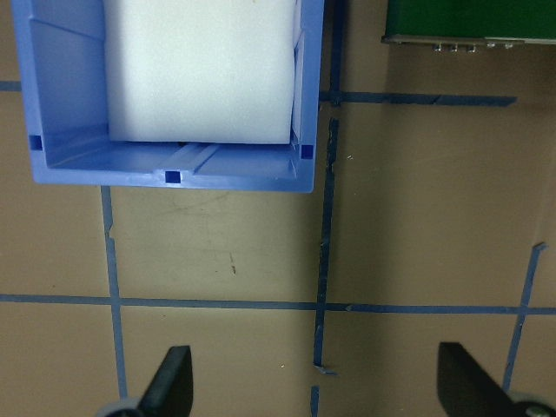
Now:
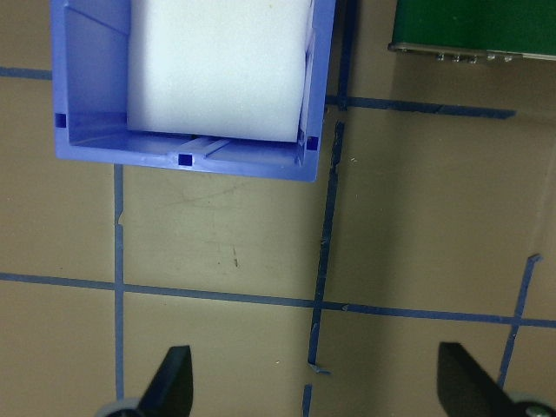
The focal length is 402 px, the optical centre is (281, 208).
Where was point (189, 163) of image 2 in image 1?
[177, 180]
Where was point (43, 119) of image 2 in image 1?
[20, 133]
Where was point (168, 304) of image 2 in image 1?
[167, 315]
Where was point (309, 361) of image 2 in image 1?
[315, 363]
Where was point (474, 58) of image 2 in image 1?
[473, 47]
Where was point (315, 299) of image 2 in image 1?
[318, 301]
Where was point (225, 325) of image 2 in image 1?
[227, 332]
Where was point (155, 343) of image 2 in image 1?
[156, 355]
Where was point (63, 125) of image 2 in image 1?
[39, 147]
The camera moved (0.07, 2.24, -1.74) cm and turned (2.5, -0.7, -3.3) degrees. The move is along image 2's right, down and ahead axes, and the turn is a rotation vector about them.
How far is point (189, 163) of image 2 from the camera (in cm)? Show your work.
In image 1: (177, 180)
Lens distortion: small
Without the rotation = (177, 180) rotated by (-2.5, 0.7, 3.3) degrees = (184, 192)
Parallax in y = 192 - 163 = 29 px
Pixels from centre = 192 - 208 = -16 px
Depth = (focal length * move down - pixels from centre * move ahead) / parallax = (402 * 2.24 - (-16) * (-1.74)) / 29 = (900.48 - 27.84) / 29 = 872.64 / 29 = 30.1 cm
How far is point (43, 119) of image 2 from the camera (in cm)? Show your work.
In image 1: (20, 133)
Lens distortion: small
Without the rotation = (20, 133) rotated by (-2.5, 0.7, 3.3) degrees = (33, 137)
Parallax in y = 137 - 119 = 18 px
Pixels from centre = 137 - 208 = -71 px
Depth = (focal length * move down - pixels from centre * move ahead) / parallax = (402 * 2.24 - (-71) * (-1.74)) / 18 = (900.48 - 123.54) / 18 = 776.94 / 18 = 43.2 cm
